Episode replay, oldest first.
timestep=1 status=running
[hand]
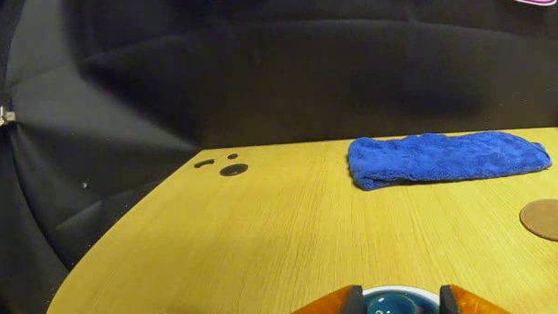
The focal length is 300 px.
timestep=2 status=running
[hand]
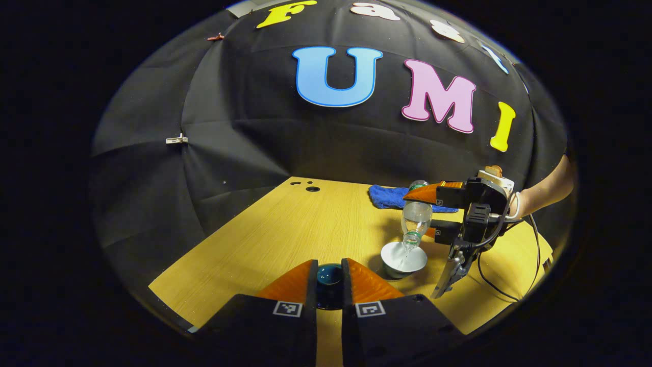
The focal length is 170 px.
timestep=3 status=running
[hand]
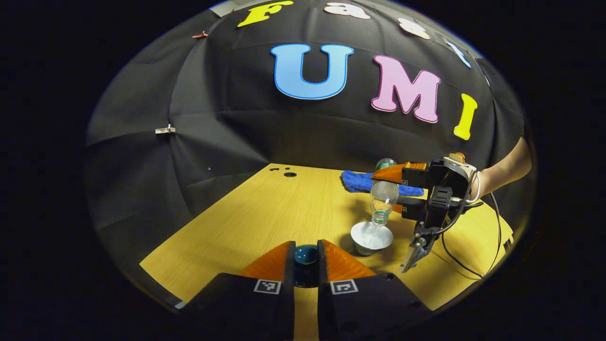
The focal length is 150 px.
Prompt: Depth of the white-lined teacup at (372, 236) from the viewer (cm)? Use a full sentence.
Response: The white-lined teacup at (372, 236) has a depth from the camera of 24.6 cm.

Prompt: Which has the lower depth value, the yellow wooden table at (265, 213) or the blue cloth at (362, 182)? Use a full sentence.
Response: In this photo, of the yellow wooden table at (265, 213) and the blue cloth at (362, 182), the one closer to the camera is the yellow wooden table.

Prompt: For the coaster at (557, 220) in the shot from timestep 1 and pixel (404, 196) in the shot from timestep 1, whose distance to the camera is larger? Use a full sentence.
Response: Ranking the coaster at (557, 220) in the shot from timestep 1 and pixel (404, 196) in the shot from timestep 1 by depth, the farther comes out as pixel (404, 196) in the shot from timestep 1.

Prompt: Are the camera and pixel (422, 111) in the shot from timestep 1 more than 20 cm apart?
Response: yes

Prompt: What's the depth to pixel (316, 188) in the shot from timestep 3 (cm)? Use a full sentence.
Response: The distance from the camera to pixel (316, 188) in the shot from timestep 3 comes out to 52.9 cm.

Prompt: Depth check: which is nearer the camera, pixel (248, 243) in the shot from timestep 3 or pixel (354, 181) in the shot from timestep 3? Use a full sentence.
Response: When pixel (248, 243) in the shot from timestep 3 and pixel (354, 181) in the shot from timestep 3 are compared by distance to the camera, the closer is pixel (248, 243) in the shot from timestep 3.

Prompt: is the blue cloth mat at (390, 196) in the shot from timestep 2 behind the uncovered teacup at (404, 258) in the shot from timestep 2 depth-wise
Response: yes

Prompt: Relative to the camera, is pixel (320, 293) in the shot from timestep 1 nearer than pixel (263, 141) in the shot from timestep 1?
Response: yes

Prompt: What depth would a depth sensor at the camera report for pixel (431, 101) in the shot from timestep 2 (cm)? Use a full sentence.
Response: Pixel (431, 101) in the shot from timestep 2 appears at a camera distance of 46.2 cm.

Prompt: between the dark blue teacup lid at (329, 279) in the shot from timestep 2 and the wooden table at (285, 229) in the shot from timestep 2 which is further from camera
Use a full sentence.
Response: Seen from the camera, of the dark blue teacup lid at (329, 279) in the shot from timestep 2 and the wooden table at (285, 229) in the shot from timestep 2 the further one is the wooden table.

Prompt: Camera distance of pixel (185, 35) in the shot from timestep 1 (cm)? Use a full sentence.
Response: The depth of pixel (185, 35) in the shot from timestep 1 is 51.9 cm.

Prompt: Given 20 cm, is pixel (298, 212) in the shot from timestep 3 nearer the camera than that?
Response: no

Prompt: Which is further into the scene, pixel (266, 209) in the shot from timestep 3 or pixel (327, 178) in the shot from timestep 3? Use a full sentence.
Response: Measured from the camera, the farther of pixel (266, 209) in the shot from timestep 3 and pixel (327, 178) in the shot from timestep 3 is pixel (327, 178) in the shot from timestep 3.

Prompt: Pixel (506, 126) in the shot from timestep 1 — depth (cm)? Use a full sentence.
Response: Along the camera's viewing axis, pixel (506, 126) in the shot from timestep 1 is 49.9 cm out.

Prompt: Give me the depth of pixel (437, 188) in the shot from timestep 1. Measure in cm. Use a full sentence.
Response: Along the camera's viewing axis, pixel (437, 188) in the shot from timestep 1 is 35.5 cm out.

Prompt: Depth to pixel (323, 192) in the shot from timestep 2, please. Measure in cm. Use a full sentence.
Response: Seen from the camera, pixel (323, 192) in the shot from timestep 2 lies at a depth of 61.1 cm.

